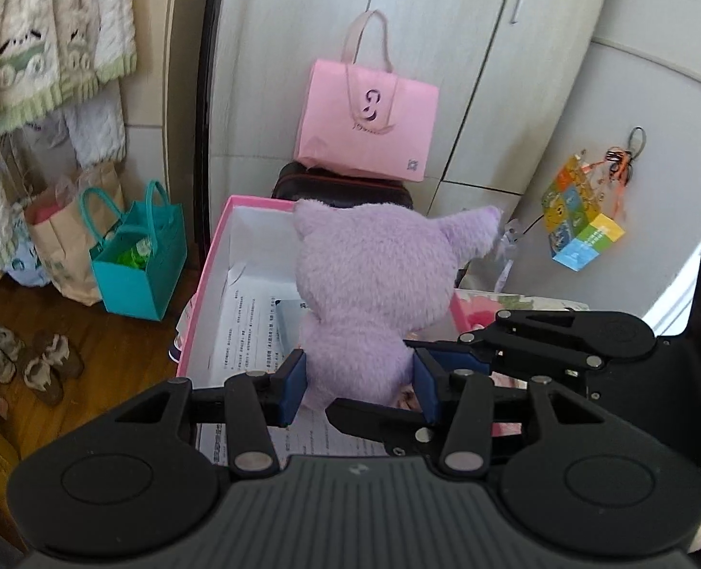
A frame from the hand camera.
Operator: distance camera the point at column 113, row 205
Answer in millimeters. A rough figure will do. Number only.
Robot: 827
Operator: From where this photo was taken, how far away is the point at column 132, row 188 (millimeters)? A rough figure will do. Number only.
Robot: 1012
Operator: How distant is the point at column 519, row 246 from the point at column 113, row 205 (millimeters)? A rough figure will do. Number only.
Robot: 1328
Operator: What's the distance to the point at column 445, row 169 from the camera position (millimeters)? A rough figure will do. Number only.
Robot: 1052
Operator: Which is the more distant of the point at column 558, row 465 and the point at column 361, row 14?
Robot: point at column 361, row 14
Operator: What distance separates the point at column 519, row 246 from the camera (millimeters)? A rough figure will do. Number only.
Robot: 1193
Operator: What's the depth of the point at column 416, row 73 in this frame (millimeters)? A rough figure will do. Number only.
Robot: 818
